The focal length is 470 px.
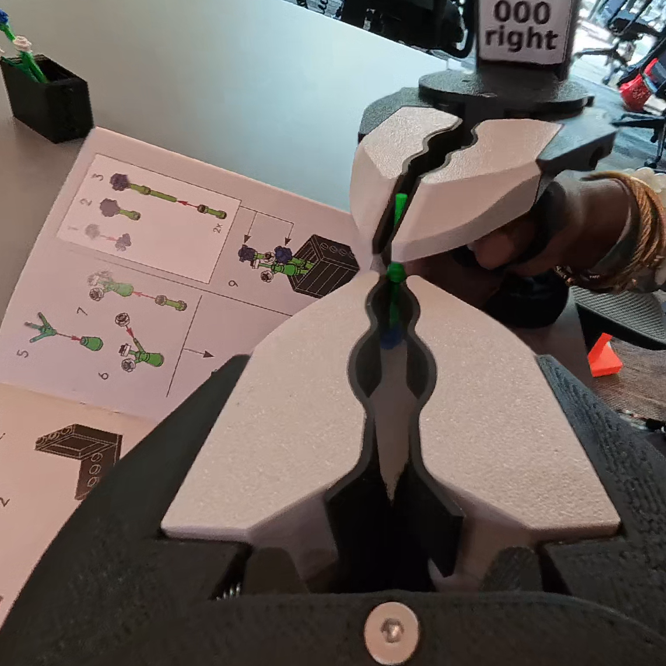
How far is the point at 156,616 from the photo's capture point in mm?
60

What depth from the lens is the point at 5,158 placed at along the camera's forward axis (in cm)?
27.3

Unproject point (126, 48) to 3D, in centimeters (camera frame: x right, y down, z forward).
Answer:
(-16.3, -23.2, 39.7)

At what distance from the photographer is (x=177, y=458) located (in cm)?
7.9

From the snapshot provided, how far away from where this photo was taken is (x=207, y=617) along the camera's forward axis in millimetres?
55

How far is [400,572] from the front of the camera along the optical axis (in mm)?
166

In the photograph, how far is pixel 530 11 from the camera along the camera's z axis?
181mm

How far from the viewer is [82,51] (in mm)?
374

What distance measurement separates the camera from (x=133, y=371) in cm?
18.3

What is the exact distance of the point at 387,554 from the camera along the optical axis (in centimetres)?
16.9

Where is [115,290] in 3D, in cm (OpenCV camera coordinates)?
(-7.5, -1.6, 17.9)

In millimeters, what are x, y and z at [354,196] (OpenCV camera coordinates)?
(8, -42, 139)
